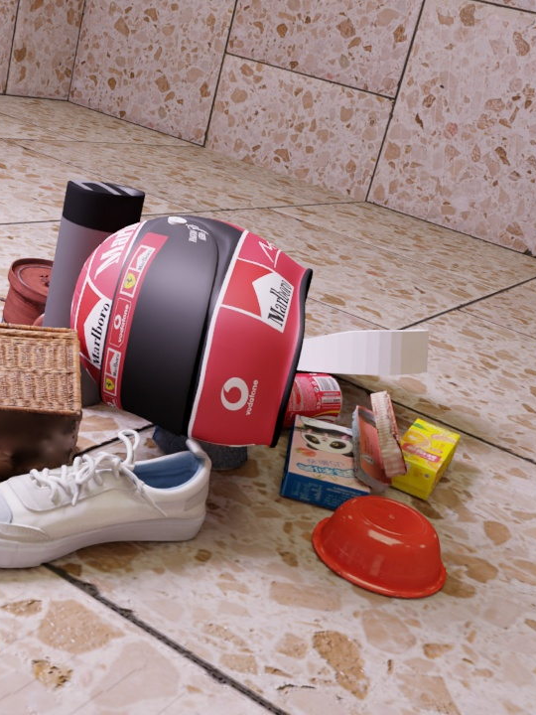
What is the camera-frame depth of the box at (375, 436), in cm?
99.5
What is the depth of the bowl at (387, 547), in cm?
85.1
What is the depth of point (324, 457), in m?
0.971
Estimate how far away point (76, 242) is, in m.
0.955
